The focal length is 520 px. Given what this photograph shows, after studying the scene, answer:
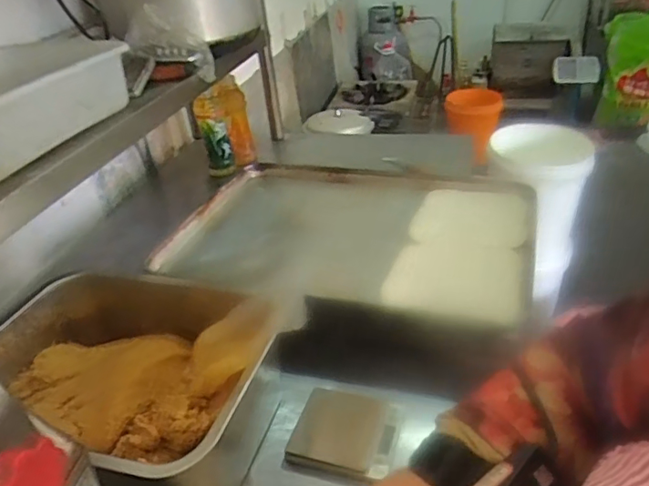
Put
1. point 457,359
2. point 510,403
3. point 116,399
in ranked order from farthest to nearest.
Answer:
1. point 457,359
2. point 116,399
3. point 510,403

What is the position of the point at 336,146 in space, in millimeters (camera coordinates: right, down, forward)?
(35, -260, 1419)

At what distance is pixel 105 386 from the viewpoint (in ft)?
2.004

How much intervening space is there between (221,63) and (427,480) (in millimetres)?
1043

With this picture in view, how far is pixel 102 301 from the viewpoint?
0.766m

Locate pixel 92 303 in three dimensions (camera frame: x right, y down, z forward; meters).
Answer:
(-0.327, 0.086, 0.765)

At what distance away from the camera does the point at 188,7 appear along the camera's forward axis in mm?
974

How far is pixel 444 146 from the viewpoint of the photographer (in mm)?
1447

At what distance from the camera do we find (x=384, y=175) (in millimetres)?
1071

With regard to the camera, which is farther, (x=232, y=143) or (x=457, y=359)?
(x=232, y=143)

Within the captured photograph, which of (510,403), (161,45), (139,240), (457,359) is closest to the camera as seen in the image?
(510,403)

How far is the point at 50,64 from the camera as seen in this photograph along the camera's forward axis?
869 mm

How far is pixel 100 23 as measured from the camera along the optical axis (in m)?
1.057

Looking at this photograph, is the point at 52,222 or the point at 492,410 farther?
the point at 52,222

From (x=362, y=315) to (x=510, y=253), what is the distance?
0.268 meters

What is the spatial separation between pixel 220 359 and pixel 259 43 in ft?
2.961

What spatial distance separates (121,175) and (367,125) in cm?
121.3

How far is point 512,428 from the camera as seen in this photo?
0.333 m

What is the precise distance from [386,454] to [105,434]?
308 mm

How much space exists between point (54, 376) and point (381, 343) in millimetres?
436

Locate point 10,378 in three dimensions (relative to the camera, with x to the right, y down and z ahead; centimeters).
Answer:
(-38.8, 16.8, 67.7)

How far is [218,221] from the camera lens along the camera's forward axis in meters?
0.989
